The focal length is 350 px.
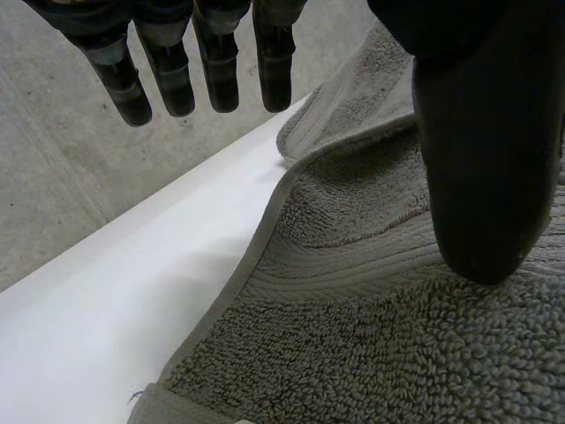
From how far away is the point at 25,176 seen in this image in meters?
0.460

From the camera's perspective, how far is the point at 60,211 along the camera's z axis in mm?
487

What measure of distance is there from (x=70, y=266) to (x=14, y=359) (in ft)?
0.603

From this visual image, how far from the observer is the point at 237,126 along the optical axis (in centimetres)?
70.4

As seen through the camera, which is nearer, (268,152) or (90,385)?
(90,385)

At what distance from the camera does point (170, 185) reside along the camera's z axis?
0.570 m

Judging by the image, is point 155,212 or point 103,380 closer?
point 103,380

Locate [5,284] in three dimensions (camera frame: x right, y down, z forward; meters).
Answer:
(-0.358, 0.090, 0.443)

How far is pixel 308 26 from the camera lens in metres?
0.856

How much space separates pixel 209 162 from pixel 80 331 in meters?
0.419

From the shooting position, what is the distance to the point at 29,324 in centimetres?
27.4

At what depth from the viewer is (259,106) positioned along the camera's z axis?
0.744m

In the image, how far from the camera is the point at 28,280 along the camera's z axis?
0.430 meters

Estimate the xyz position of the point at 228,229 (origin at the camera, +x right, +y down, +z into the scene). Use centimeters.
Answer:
(-4.3, 1.1, 26.8)

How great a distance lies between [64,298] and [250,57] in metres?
0.604

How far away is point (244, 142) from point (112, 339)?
47.1cm

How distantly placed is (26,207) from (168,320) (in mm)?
397

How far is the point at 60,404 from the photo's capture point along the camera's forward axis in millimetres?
159

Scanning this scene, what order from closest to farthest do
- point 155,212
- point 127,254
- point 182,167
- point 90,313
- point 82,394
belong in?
point 82,394, point 90,313, point 127,254, point 155,212, point 182,167

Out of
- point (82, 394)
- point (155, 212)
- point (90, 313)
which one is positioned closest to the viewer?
point (82, 394)

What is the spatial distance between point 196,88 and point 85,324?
20.19 inches

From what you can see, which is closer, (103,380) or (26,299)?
(103,380)

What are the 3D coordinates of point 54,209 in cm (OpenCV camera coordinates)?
(-32.1, -0.7, 48.2)
